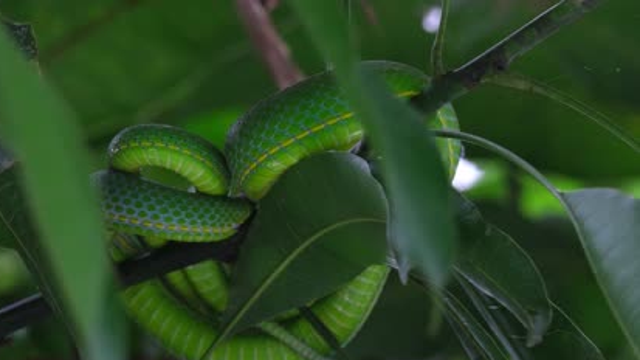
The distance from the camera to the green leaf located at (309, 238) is 82 cm.
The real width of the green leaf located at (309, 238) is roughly 6 cm.
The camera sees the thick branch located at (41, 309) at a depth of 80 cm.
